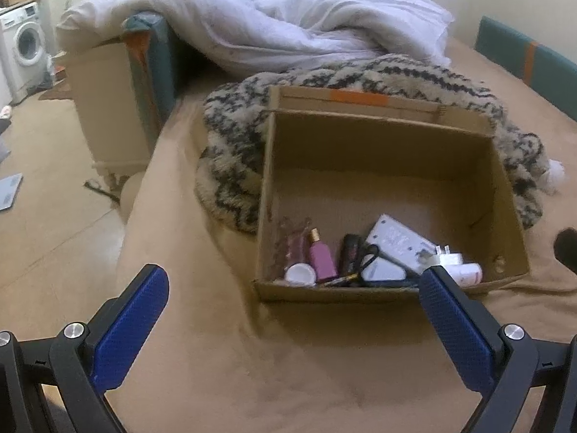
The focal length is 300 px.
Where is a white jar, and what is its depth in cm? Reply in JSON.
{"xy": [299, 273], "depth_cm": 26.2}
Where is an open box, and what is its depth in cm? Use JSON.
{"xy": [387, 293], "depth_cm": 24.1}
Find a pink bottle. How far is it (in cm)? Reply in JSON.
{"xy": [322, 258], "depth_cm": 32.2}
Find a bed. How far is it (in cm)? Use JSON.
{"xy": [209, 363], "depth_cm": 23.5}
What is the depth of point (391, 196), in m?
0.384
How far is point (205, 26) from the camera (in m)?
0.510
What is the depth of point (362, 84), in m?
0.532
